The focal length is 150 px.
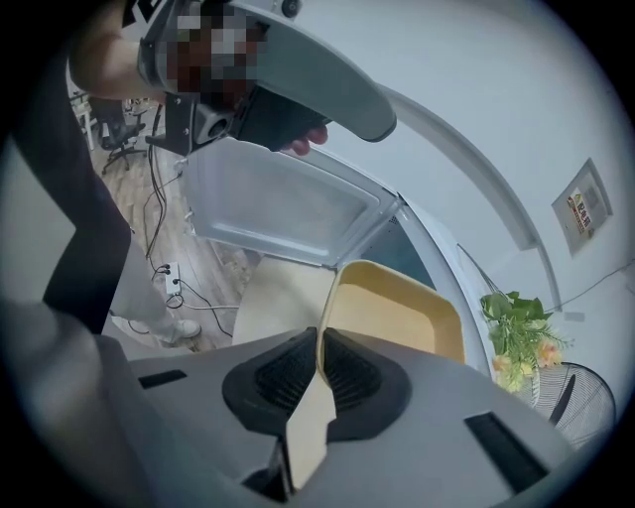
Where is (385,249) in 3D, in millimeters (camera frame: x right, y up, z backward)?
(184, 10, -402)

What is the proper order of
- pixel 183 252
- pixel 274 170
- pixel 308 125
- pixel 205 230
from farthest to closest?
pixel 183 252 → pixel 205 230 → pixel 274 170 → pixel 308 125

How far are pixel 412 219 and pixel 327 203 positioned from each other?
14.6 centimetres

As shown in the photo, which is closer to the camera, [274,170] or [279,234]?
[274,170]

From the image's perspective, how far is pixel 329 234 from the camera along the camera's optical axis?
1.042 ft

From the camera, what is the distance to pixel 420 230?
0.21 meters

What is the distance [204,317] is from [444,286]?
44.17 inches

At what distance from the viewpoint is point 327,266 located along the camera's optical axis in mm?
406

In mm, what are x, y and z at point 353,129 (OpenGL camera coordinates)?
(19, 70, -69)

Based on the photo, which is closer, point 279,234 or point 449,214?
point 279,234

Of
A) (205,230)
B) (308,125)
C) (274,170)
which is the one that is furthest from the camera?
(205,230)

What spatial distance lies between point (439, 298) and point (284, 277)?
0.30m

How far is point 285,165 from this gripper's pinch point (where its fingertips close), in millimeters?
202

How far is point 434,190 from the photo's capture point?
0.94 m

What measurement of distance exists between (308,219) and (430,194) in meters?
1.18

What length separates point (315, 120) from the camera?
0.08 m

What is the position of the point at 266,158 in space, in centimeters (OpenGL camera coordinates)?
(-7.4, 13.2, -18.1)

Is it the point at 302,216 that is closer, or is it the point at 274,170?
the point at 274,170

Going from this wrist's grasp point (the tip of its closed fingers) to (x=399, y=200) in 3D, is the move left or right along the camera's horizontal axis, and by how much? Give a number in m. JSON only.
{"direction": "right", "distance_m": 0.148}

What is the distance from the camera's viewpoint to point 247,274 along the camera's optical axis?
1047mm

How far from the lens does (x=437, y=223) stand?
11.58 inches

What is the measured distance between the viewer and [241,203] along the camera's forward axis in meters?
0.24

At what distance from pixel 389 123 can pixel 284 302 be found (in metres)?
0.32

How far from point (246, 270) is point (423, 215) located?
1126 mm

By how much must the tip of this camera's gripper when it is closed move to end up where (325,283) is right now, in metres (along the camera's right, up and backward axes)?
(0.022, -0.025, -0.277)

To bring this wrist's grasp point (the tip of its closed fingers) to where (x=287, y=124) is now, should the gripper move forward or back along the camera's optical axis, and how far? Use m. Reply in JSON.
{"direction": "back", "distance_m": 0.019}

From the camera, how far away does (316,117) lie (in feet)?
0.27
